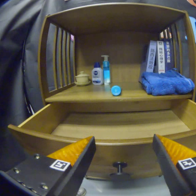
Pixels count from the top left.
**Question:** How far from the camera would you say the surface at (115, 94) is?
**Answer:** 35 centimeters.

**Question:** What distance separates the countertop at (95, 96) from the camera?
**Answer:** 38 centimeters.

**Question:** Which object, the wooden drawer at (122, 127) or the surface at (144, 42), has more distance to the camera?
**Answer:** The surface at (144, 42).

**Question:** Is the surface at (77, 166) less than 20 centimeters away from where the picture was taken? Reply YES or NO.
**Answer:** YES.

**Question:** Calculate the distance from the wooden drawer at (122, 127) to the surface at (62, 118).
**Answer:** 25 centimeters.

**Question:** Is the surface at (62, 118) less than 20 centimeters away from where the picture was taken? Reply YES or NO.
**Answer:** NO.

